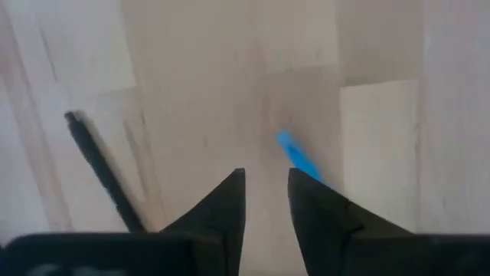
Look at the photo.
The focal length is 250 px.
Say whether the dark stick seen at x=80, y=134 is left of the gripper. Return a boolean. true
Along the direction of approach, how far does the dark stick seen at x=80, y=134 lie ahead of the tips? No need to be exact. 9 cm from the fingertips.
